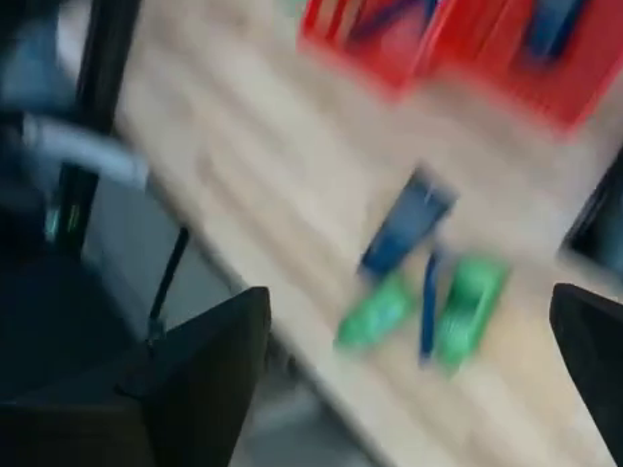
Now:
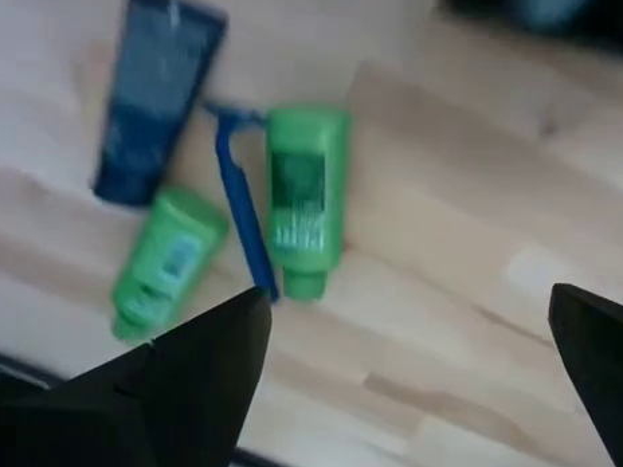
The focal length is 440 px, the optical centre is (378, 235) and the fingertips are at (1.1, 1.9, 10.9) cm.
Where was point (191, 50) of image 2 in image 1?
[429, 213]
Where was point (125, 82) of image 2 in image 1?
[393, 219]
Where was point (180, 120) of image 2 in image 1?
[412, 245]
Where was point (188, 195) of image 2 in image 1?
[402, 281]
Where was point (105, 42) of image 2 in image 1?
[391, 189]
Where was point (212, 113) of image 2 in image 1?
[430, 246]
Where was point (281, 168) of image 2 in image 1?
[458, 286]
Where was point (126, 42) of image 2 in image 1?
[401, 197]
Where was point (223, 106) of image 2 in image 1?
[436, 249]
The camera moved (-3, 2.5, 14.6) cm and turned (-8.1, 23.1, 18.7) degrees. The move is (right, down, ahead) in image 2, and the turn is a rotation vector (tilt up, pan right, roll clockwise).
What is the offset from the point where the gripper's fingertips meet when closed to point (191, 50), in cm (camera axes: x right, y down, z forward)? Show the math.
Same point in image 1: (429, 213)
Lens distortion: small
Corrected for the turn = (429, 213) rotated by (8.1, -23.1, -18.7) degrees = (229, 162)
Disparity in y = 162 - 50 = 112 px
Pixels from centre = 162 - 235 = -73 px
Depth = (focal length · move down - pixels from centre · move ahead) / disparity = (440 · 2.5 - (-73) · 14.6) / 112 = (1100 - (-1065.8)) / 112 = 2165.8 / 112 = 19.3 cm
Right of the camera ≈ -8.4 cm
Down from the camera ≈ -8.3 cm
From the fingertips = (right, down, depth) - fingertips = (-8.4, -8.3, 19.3) - (1.1, 1.9, 10.9) = (-9.5, -10.2, 8.4) cm
Between the fingers? no
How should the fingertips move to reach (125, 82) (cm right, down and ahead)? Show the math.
Same point in image 1: (393, 219)
Lens distortion: small
Corrected for the turn = (393, 219) rotated by (8.1, -23.1, -18.7) degrees = (192, 179)
Disparity in y = 179 - 82 = 97 px
Pixels from centre = 179 - 235 = -56 px
Depth = (focal length · move down - pixels from centre · move ahead) / disparity = (440 · 2.5 - (-56) · 14.6) / 97 = (1100 - (-817.6)) / 97 = 1917.6 / 97 = 19.8 cm
Right of the camera ≈ -11.5 cm
Down from the camera ≈ -7.0 cm
From the fingertips = (right, down, depth) - fingertips = (-11.5, -7.0, 19.8) - (1.1, 1.9, 10.9) = (-12.6, -8.9, 8.9) cm
Between the fingers? no
